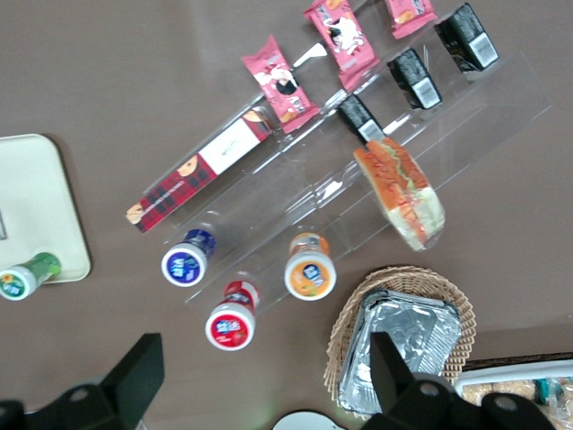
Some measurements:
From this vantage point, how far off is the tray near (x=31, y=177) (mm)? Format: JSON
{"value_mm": 608}

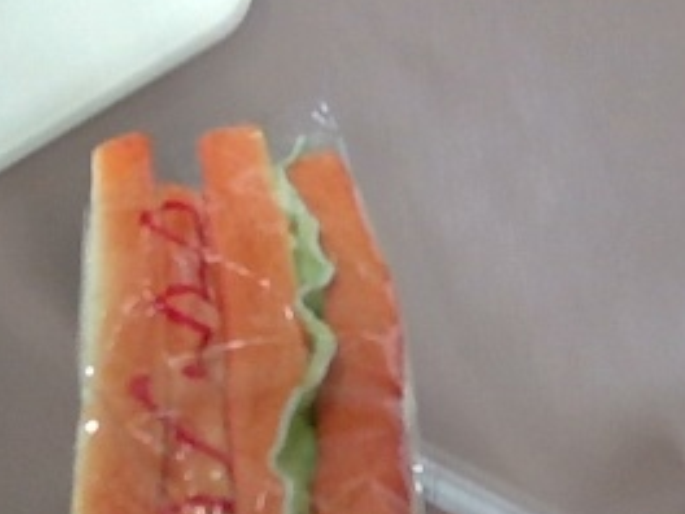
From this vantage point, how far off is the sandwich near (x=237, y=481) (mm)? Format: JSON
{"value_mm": 123}

